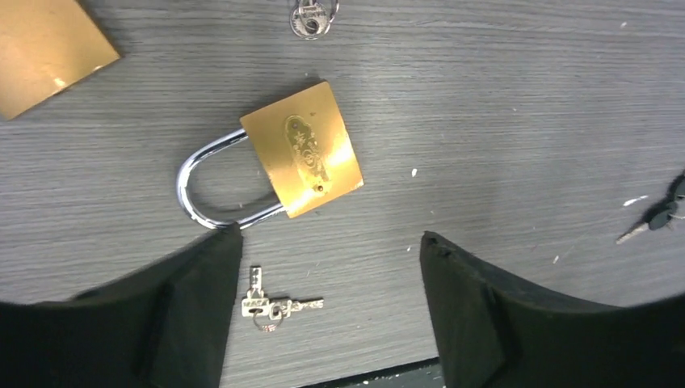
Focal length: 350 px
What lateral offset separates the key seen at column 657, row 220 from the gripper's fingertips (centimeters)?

right 30.2 cm

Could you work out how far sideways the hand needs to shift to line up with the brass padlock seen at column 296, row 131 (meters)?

left 0.021 m

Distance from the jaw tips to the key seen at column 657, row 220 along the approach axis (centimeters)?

10.9 cm

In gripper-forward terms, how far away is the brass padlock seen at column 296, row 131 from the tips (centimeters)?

6.3 cm

